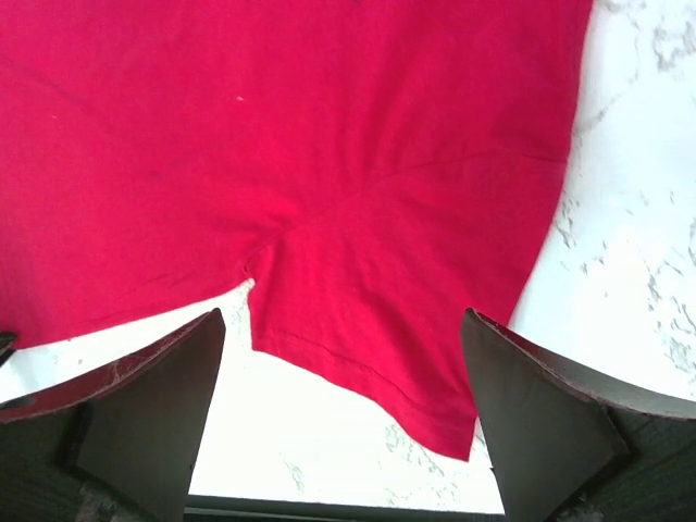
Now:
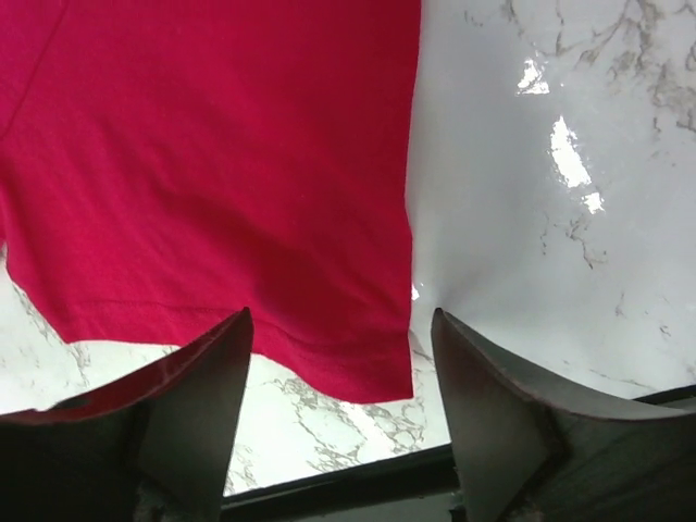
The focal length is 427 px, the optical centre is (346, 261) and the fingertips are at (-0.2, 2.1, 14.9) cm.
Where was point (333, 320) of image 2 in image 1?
[434, 394]
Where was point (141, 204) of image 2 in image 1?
[347, 289]
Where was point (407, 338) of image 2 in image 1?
[474, 423]
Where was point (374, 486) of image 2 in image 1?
out of view
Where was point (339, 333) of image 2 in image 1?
[436, 403]
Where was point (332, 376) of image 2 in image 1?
[423, 429]
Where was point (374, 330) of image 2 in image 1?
[457, 409]
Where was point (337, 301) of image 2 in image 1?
[441, 384]
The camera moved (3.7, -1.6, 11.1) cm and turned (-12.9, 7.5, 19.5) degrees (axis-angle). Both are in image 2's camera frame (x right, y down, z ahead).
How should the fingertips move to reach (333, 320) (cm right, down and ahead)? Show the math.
In image 1: (434, 394)
Lens distortion: small
Corrected for the turn = (434, 394) rotated by (12.9, -7.5, -19.5) degrees = (397, 268)
Disparity in x = 397 - 333 = 64 px
Pixels from centre = 397 - 346 = 51 px
Depth = (focal length * move right - pixels from centre * move ahead) / disparity = (427 * 3.7 - 51 * 11.1) / 64 = (1579.9 - 566.1) / 64 = 1013.8 / 64 = 15.8 cm
Right of the camera = (x - centre x) * depth / focal length = (333 - 346) * 15.8 / 427 = -0.5 cm
Down from the camera = (y - centre y) * depth / focal length = (320 - 261) * 15.8 / 427 = 2.2 cm
From the fingertips = (right, down, depth) - fingertips = (-0.5, 2.2, 15.8) - (-0.2, 2.1, 14.9) = (-0.3, 0.1, 0.9) cm
Between the fingers? maybe
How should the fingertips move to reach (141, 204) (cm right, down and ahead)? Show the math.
In image 1: (347, 289)
Lens distortion: small
Corrected for the turn = (347, 289) rotated by (12.9, -7.5, -19.5) degrees = (284, 201)
Disparity in x = 284 - 141 = 143 px
Pixels from centre = 284 - 346 = -62 px
Depth = (focal length * move right - pixels from centre * move ahead) / disparity = (427 * 3.7 - (-62) * 11.1) / 143 = (1579.9 - (-688.2)) / 143 = 2268.1 / 143 = 15.9 cm
Right of the camera = (x - centre x) * depth / focal length = (141 - 346) * 15.9 / 427 = -7.6 cm
Down from the camera = (y - centre y) * depth / focal length = (204 - 261) * 15.9 / 427 = -2.1 cm
From the fingertips = (right, down, depth) - fingertips = (-7.6, -2.1, 15.9) - (-0.2, 2.1, 14.9) = (-7.4, -4.2, 1.0) cm
Between the fingers? no
